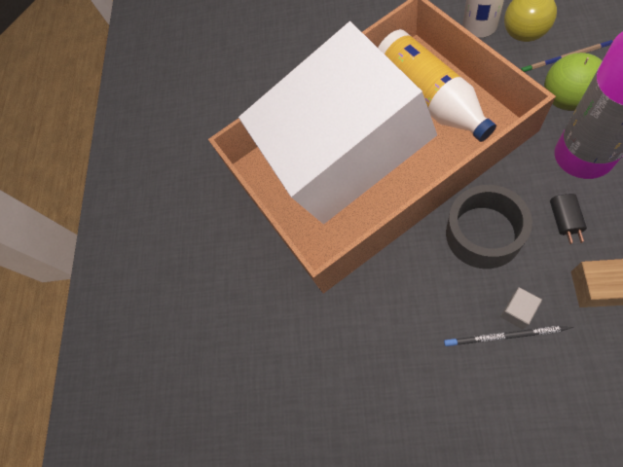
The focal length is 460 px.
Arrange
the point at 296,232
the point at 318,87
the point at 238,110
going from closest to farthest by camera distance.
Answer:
the point at 318,87 < the point at 296,232 < the point at 238,110

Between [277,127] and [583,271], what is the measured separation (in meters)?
0.396

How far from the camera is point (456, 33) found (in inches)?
25.88

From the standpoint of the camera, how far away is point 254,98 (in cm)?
75.9

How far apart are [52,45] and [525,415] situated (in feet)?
7.806

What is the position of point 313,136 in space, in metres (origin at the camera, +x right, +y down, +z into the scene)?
(0.003, -0.113, 0.536)

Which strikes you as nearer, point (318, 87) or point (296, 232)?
point (318, 87)

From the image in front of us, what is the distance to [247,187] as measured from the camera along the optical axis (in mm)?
608

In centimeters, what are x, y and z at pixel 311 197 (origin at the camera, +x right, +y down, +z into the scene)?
(0.1, -4.2, 54.6)

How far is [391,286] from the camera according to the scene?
0.599 meters

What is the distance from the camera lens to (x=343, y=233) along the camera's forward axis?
63.7 centimetres

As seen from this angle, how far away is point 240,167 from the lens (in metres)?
0.708

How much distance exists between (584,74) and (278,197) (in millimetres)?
435

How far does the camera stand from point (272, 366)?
0.588 metres

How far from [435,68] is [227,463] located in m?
0.580

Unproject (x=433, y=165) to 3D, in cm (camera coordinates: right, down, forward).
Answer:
(17.3, -9.6, 65.1)

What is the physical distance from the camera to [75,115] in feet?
6.243

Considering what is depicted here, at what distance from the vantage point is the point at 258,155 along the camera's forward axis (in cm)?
71.1

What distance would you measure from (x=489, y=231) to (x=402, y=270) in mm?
125

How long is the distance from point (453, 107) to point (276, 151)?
252mm

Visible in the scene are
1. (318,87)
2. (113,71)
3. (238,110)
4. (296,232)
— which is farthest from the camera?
(113,71)

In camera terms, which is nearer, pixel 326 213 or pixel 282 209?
pixel 326 213

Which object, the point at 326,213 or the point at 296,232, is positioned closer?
the point at 326,213
